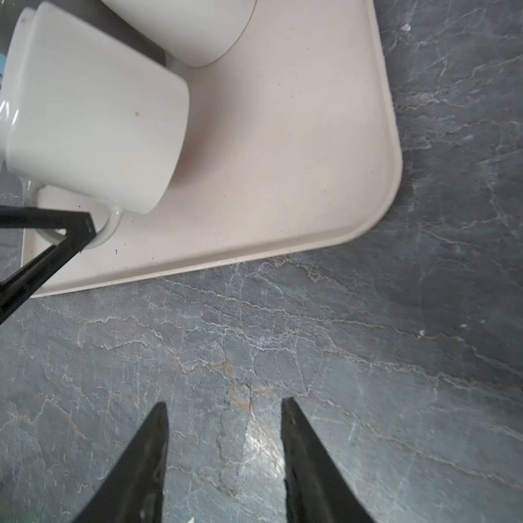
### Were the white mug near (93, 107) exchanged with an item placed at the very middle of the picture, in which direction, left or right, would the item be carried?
Left

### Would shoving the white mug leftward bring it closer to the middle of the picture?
No

